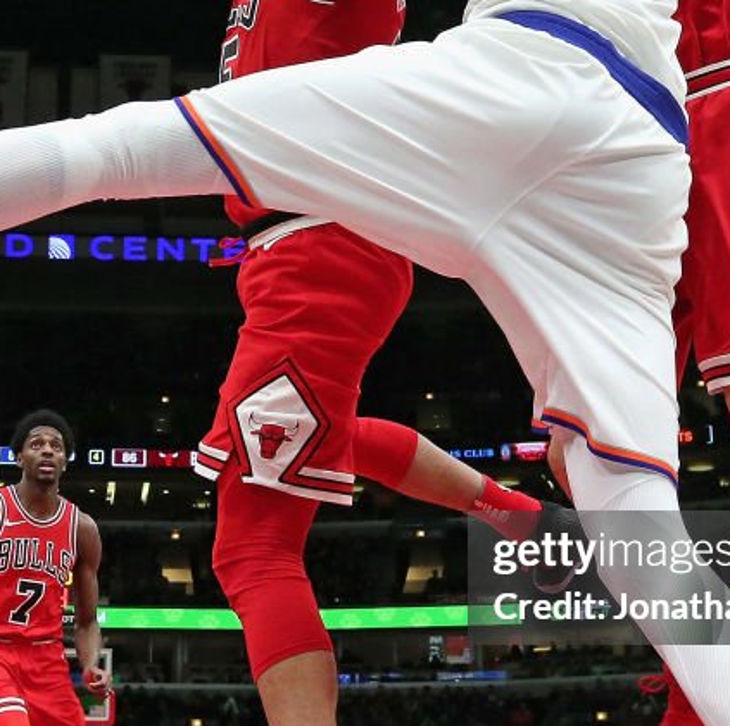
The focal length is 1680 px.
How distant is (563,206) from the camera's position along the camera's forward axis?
2964mm

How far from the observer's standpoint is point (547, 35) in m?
2.95

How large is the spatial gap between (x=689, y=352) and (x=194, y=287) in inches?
1268

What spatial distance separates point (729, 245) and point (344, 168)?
1.13 meters

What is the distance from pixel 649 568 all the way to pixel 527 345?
1.50 feet

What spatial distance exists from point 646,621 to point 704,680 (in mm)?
165

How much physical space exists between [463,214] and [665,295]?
468 mm

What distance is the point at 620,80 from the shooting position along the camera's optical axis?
300 centimetres

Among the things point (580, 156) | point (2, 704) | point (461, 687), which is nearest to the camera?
point (580, 156)

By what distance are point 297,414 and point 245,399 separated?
123 millimetres

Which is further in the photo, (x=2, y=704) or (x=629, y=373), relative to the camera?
(x=2, y=704)

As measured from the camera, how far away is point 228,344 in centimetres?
3768

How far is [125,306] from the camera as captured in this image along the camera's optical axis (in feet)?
119

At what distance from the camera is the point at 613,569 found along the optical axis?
2.92 meters

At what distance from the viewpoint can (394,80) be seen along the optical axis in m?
2.81

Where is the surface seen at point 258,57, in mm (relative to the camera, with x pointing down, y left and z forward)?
(-777, 272, 4242)

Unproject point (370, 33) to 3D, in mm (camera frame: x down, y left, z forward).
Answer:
(-844, -13, 4278)

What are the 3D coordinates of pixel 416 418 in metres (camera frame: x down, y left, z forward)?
(1.23, -1.16, 38.21)

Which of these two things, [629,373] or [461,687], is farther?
[461,687]

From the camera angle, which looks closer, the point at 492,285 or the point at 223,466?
the point at 492,285

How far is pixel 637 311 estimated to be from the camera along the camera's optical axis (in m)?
3.04

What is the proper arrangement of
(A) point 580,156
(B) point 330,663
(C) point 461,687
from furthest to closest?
(C) point 461,687 > (B) point 330,663 > (A) point 580,156

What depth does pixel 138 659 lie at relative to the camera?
3927cm
